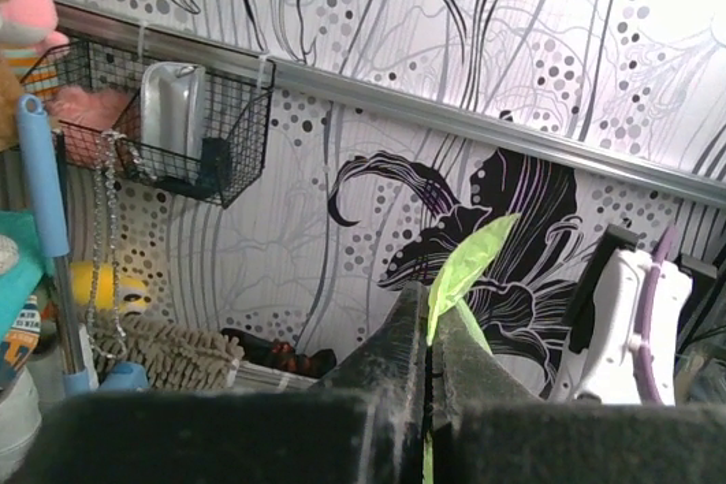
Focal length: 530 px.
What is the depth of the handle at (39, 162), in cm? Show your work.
Physical size ≈ 15.5 cm
Edges: (28, 94), (55, 257)
Apparent size = √((55 - 28)² + (257 - 94)²) = 165 px
Depth = focal length · physical size / apparent size = 530 · 15.5 / 165 = 49.8 cm
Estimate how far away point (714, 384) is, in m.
1.12
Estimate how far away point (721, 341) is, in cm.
80.1
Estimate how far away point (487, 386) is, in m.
0.08
